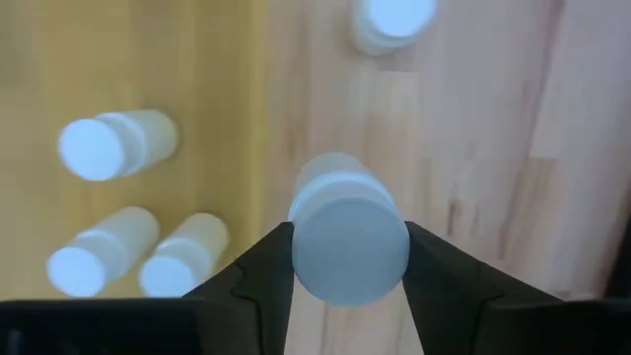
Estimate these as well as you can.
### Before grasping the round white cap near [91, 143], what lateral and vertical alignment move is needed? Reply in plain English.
Shift 136 mm left and 13 mm up.

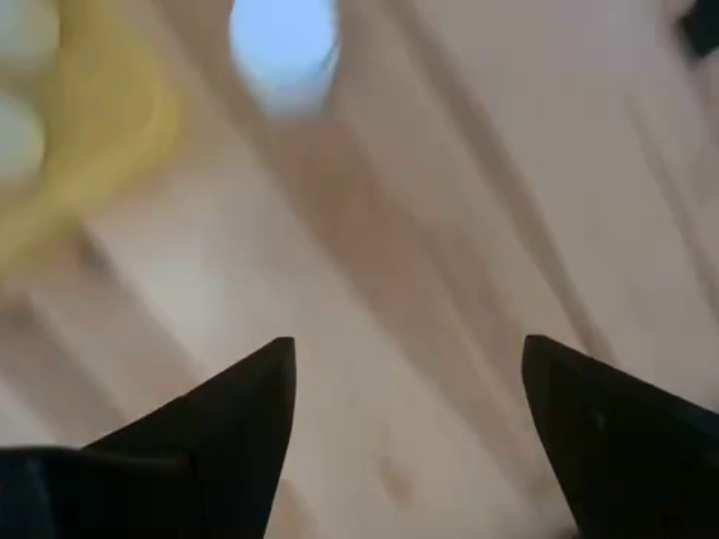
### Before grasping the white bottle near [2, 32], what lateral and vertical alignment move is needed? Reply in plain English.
Shift 156 mm left and 81 mm up.

